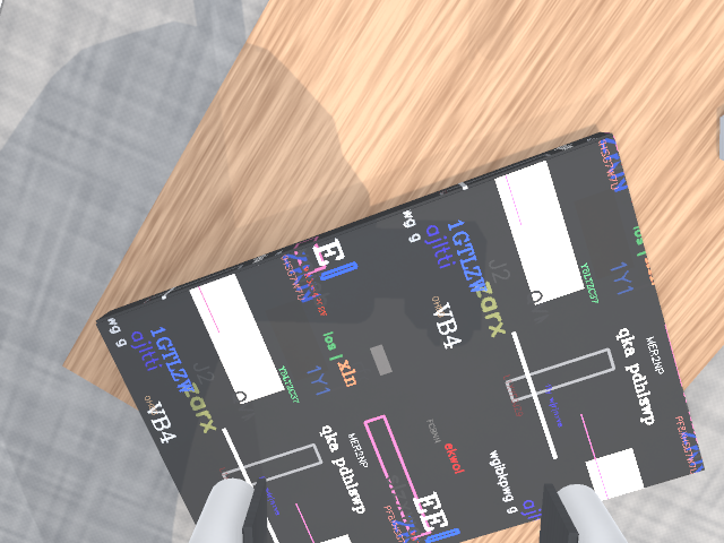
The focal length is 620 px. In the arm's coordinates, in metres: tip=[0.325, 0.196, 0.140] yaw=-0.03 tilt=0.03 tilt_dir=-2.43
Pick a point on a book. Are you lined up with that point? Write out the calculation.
Book: at (423, 362)
Spot straight below the gripper: (395, 361)
Error right in the picture ≈ 0.011 m
Error up in the picture ≈ 0.000 m
Picture right, in the arm's axes = (cos(yaw), sin(yaw)) = (cos(-0.03), sin(-0.03)) = (1.000, -0.030)
Picture up, in the arm's axes = (-sin(yaw), cos(yaw)) = (0.030, 1.000)
Move = error right × picture right + error up × picture up = 0.011 × (1.000, -0.030) + 0.000 × (0.030, 1.000) = (0.011, 0.000) m
New position = tip + move = (0.325, 0.196) + (0.011, 0.000) = (0.336, 0.196) m
Distance to move = √(0.011² + 0.000²) = 0.011 m
Lined up (within 0.02 m)? 0.011 < 0.02, so yes
